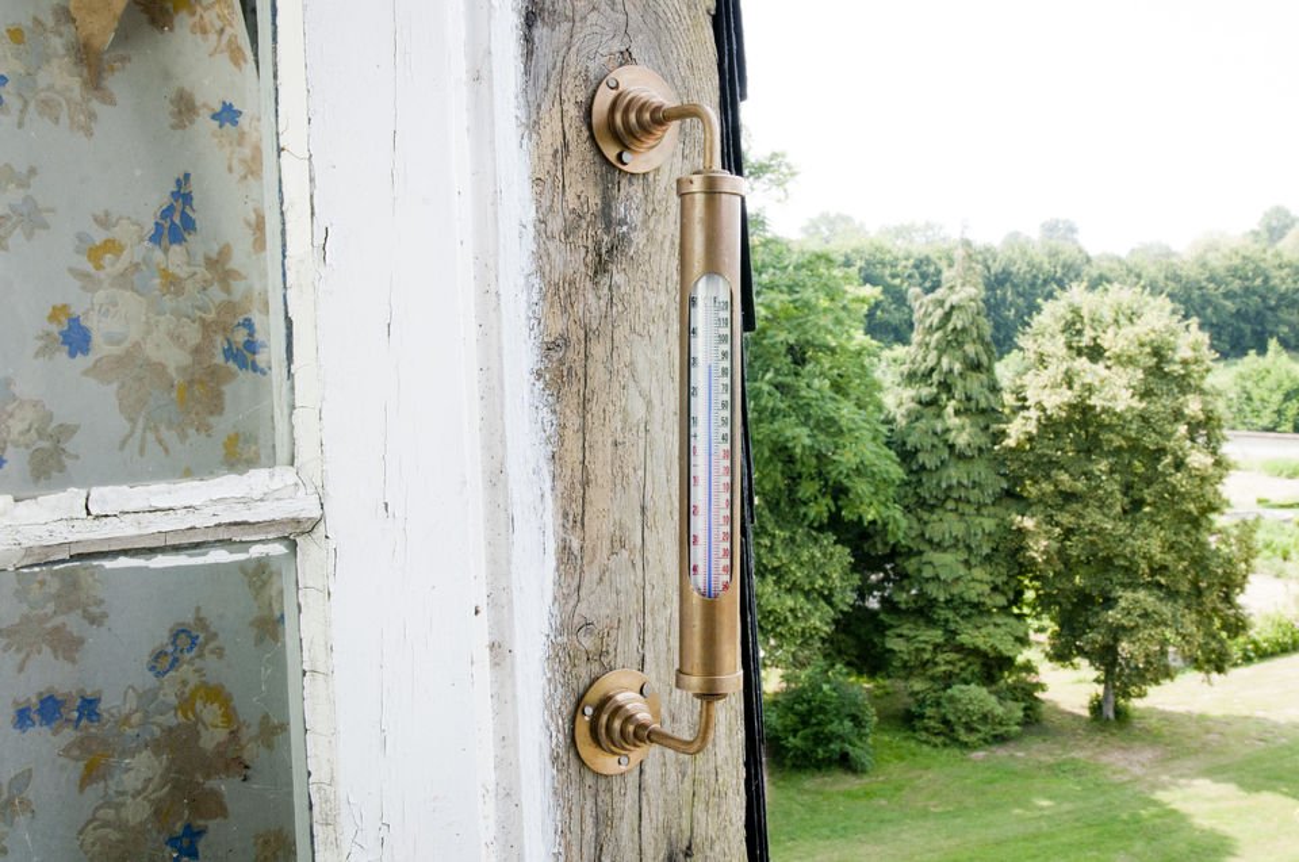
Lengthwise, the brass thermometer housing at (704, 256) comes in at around 326mm.
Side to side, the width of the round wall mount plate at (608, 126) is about 55mm.
